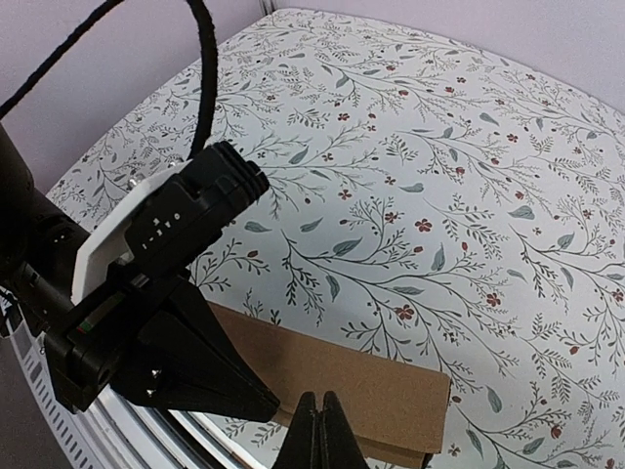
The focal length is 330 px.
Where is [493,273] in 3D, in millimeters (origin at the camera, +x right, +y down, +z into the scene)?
(177, 40, 294)

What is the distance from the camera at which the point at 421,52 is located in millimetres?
513

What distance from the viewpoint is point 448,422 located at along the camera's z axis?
9.12 inches

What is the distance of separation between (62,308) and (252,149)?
335 mm

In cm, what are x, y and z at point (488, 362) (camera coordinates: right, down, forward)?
(15.5, 11.5, 25.2)

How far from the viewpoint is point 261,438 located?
0.246 m

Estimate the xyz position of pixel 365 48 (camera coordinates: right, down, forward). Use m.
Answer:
(0.094, -0.333, 0.537)

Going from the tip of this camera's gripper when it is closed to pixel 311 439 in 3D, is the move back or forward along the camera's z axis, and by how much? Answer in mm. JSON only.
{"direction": "back", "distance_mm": 26}

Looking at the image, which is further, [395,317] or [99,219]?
[99,219]

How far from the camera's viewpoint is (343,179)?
38.0 centimetres

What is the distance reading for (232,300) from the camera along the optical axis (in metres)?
0.320

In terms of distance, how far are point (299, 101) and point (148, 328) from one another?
0.422m

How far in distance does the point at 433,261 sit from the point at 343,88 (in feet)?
1.004

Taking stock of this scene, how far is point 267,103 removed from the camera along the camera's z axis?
48.1 cm

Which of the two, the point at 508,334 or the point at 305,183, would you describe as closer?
the point at 508,334

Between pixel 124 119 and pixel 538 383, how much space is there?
2.394 ft

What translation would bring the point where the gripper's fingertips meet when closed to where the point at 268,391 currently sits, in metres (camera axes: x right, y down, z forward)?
(-0.024, 0.027, 0.060)

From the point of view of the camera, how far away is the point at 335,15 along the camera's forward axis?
25.25 inches

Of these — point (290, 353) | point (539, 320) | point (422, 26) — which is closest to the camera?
point (290, 353)

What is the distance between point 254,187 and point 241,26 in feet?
2.625

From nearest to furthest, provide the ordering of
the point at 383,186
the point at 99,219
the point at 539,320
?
the point at 539,320 < the point at 383,186 < the point at 99,219

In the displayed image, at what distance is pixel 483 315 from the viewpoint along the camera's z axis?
275 mm

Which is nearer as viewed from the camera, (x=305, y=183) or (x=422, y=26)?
(x=305, y=183)

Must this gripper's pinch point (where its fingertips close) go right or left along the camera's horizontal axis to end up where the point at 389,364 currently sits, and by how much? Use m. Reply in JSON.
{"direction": "right", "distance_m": 0.043}

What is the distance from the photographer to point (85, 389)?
103mm

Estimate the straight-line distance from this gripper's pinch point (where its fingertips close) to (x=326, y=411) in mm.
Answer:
16

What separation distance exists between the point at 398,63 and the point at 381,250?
355mm
